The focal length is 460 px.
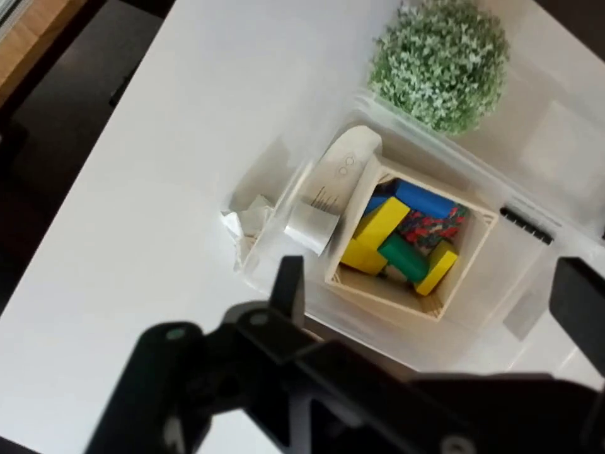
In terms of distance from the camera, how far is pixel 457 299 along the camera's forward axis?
1.780 ft

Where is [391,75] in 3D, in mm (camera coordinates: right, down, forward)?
(74, -126, 380)

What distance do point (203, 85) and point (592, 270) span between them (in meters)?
0.42

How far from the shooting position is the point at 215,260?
53.8cm

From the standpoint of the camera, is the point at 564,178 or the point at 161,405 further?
the point at 564,178

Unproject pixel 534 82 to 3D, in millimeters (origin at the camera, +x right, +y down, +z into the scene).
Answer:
(247, -154, 476)

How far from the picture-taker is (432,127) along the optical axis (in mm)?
387

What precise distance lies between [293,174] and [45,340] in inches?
13.89

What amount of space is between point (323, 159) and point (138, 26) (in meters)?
0.97

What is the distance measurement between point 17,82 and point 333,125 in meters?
0.34

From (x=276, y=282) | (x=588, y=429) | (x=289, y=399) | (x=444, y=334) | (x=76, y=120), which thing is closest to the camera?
(x=588, y=429)

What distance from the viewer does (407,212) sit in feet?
1.57

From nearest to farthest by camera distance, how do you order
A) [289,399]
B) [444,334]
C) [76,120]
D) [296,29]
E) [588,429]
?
[588,429] < [289,399] < [296,29] < [444,334] < [76,120]

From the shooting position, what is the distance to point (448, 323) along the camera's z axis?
54.8 centimetres

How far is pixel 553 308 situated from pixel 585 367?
52.0 centimetres

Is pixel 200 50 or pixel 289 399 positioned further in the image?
pixel 200 50

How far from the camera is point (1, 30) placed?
47.9 centimetres

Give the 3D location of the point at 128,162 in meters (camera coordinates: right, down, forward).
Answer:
(-0.182, -0.068, 0.506)

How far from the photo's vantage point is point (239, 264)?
1.603 feet

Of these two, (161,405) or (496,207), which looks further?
(496,207)

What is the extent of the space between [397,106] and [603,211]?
31.2 centimetres

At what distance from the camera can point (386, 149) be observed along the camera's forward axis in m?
0.49

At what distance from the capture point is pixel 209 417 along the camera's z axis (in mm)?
117
